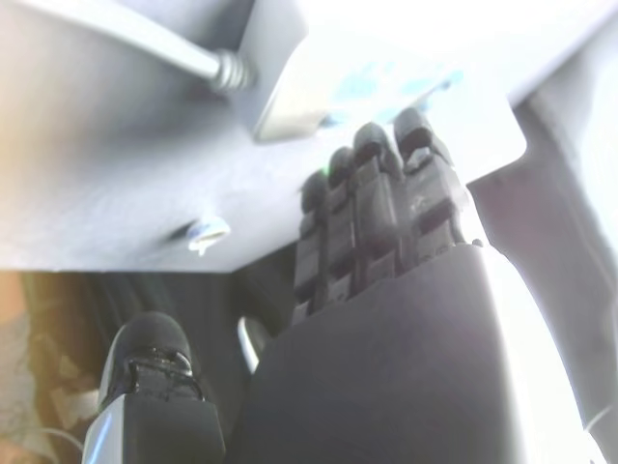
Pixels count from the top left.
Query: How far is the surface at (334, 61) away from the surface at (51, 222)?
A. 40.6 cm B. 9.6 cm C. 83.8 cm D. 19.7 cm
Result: D. 19.7 cm
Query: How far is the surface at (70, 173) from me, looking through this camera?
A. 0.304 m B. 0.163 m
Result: B. 0.163 m
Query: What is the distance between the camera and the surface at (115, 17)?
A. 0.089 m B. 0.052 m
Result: A. 0.089 m
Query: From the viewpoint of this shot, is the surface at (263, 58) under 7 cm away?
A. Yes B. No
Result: B. No
